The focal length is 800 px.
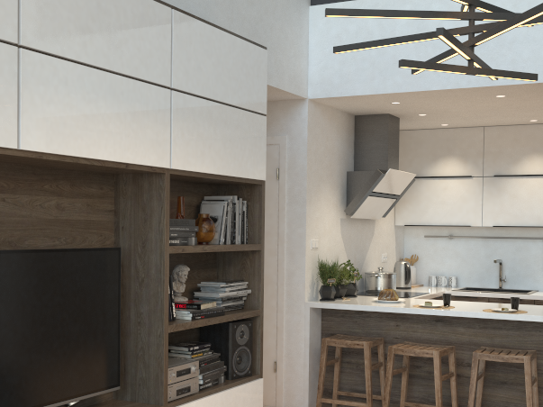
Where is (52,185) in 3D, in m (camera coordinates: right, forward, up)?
(-1.00, 3.66, 0.08)

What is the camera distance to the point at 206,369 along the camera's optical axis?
4.31 meters

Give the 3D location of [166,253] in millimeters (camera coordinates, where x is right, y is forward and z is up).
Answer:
(-517, 3909, -246)

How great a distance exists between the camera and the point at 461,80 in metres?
5.61

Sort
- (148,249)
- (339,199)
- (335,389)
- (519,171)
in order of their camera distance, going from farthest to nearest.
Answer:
(519,171) > (339,199) > (335,389) > (148,249)

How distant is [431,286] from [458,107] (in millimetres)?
2170

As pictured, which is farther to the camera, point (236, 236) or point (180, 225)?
point (236, 236)

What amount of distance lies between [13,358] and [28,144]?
0.89 metres

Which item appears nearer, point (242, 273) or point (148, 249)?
point (148, 249)

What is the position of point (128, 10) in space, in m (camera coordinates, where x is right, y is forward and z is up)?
(-0.64, 3.64, 0.86)

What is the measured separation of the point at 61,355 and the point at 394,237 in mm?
4981

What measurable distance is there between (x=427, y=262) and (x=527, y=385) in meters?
3.04

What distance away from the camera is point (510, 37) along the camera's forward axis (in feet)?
17.9

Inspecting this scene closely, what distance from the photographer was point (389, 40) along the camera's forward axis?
3187 millimetres

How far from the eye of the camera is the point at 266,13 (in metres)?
5.55

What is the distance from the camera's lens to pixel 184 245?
4.15 metres

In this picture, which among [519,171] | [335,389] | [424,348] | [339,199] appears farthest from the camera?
[519,171]

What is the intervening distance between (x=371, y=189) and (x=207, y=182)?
7.57 ft

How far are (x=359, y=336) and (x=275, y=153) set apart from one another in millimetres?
1564

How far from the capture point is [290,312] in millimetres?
6151

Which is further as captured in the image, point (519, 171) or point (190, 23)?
point (519, 171)

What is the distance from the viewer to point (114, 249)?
3.84m

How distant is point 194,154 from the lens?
411cm
